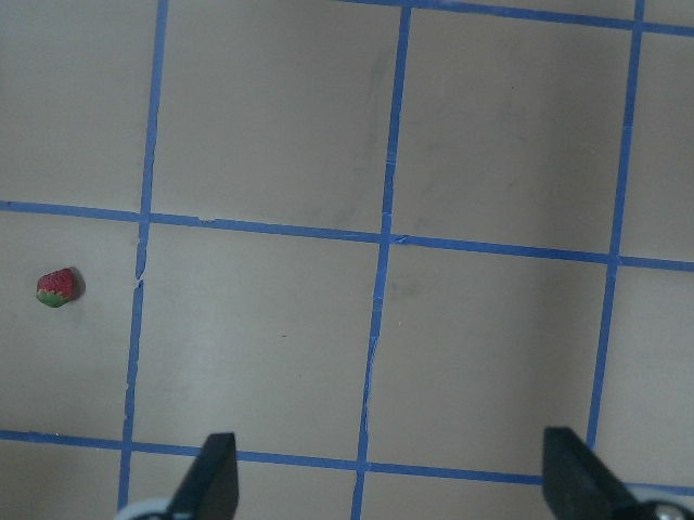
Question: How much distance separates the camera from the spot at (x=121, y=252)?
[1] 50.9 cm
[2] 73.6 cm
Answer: 1

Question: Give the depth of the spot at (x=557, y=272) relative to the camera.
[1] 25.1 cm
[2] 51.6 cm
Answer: 2

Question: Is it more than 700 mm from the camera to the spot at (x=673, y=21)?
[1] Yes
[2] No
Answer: 2

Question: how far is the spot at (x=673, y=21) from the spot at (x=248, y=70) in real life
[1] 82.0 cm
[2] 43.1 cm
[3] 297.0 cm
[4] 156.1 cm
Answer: 2

